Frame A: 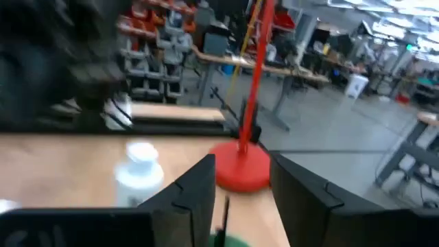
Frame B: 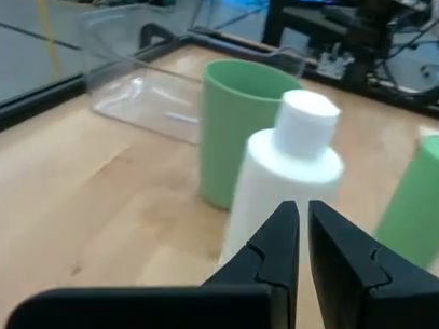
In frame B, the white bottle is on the right.
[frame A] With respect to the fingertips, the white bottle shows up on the left side of the frame.
